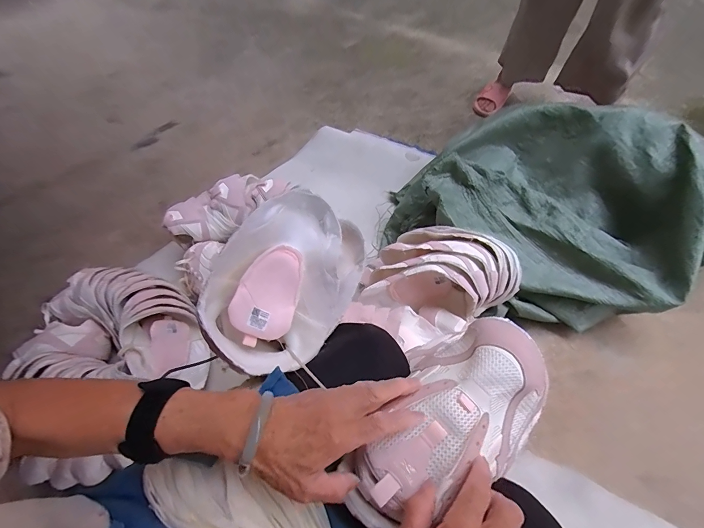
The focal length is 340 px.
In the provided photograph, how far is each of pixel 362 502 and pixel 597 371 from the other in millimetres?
721

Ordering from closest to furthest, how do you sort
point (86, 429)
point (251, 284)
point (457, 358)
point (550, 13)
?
point (86, 429), point (457, 358), point (251, 284), point (550, 13)

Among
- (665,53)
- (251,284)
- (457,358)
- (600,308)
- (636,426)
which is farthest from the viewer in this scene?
(665,53)

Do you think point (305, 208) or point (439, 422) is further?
point (305, 208)

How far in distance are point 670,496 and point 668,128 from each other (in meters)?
0.763

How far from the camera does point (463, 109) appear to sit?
1.330m

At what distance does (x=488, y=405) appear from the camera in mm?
316

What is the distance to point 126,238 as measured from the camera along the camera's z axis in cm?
112.4

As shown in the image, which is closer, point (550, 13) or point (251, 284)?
point (251, 284)

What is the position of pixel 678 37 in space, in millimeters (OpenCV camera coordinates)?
(1360, -944, 1426)

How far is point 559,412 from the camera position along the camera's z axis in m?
0.760

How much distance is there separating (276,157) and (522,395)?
124.7 centimetres

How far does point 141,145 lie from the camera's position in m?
1.323

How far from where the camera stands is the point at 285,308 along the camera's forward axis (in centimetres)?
44.7

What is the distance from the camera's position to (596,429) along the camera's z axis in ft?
2.391

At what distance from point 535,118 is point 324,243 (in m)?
0.714

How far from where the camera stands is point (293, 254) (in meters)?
0.452

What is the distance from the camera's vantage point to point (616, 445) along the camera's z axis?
2.314 ft

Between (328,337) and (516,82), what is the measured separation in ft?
4.398

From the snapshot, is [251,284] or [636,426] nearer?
[251,284]

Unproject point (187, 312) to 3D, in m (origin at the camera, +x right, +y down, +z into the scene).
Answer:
(-0.398, 0.117, 0.827)

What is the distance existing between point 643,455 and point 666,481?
5.3cm

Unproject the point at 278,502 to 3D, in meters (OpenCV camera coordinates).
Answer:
(-0.069, 0.225, 0.322)
